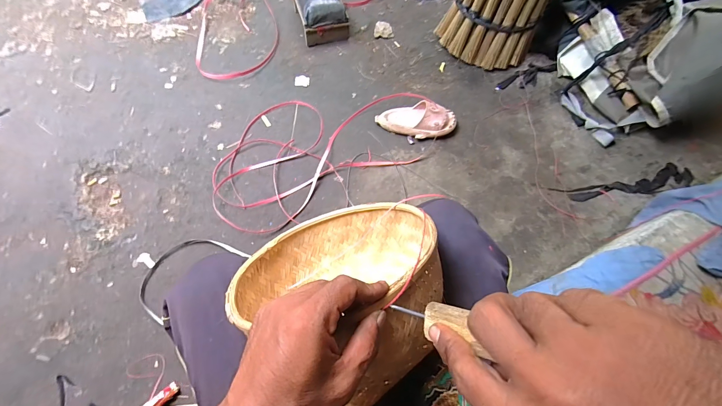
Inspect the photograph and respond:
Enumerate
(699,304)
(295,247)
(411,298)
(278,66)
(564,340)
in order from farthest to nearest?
(278,66)
(699,304)
(295,247)
(411,298)
(564,340)

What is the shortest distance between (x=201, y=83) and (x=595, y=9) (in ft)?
4.29

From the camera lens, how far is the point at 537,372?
0.14 meters

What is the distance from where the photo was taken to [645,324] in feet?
0.41

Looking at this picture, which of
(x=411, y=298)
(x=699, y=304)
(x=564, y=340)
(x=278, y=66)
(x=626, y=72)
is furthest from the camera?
(x=278, y=66)

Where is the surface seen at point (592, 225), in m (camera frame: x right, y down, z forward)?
(0.697, 0.067, 0.933)

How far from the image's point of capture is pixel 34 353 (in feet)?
2.41

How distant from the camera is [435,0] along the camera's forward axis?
4.264 ft

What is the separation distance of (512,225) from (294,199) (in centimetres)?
67.3

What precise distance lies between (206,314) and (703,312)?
91.0cm

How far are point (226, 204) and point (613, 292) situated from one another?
97.8 cm

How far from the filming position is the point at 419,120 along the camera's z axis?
3.366ft

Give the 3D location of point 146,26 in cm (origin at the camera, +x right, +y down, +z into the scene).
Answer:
(-84.6, -69.5, 121.9)

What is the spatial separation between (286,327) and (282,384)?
0.04 m

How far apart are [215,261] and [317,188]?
0.55 meters

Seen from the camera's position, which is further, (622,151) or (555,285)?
(622,151)

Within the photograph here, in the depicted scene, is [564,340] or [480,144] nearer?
[564,340]

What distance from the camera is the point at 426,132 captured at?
3.396ft

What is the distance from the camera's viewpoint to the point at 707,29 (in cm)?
79.1

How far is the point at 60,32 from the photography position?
1180mm

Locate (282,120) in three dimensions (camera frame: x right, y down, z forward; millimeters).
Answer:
(-269, -282, 1062)

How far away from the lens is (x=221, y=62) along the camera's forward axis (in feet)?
3.80

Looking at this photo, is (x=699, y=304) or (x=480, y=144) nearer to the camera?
(x=699, y=304)
